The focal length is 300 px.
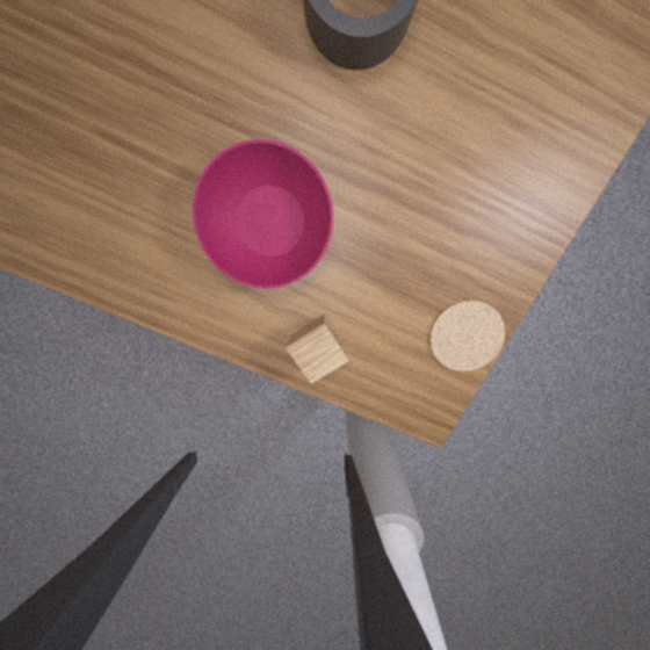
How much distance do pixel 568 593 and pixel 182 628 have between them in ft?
6.21

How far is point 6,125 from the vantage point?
1.009 ft

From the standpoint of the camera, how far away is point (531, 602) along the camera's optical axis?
1445 millimetres

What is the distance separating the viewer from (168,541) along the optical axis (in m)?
1.37

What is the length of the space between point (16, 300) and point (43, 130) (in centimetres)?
115.9

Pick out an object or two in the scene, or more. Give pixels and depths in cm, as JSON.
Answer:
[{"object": "block", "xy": [317, 348], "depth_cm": 31.3}, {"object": "coaster", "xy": [467, 336], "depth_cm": 35.4}, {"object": "bowl", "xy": [262, 214], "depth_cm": 32.3}]

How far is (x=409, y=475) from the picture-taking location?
1.27 m

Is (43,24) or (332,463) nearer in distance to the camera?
(43,24)

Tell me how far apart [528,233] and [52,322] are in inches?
57.96

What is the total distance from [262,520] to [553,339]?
55.55 inches

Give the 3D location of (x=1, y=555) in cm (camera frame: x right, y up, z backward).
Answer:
(-150.9, -107.5, -139.9)

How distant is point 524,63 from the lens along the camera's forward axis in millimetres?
290

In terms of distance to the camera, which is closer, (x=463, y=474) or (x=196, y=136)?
(x=196, y=136)

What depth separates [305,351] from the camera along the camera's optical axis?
314mm

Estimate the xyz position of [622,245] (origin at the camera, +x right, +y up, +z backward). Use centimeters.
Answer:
(102.7, 27.4, -103.4)

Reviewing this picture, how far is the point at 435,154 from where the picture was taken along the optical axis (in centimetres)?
31.1

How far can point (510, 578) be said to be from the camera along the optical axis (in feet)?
4.62

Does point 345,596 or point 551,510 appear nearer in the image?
point 551,510
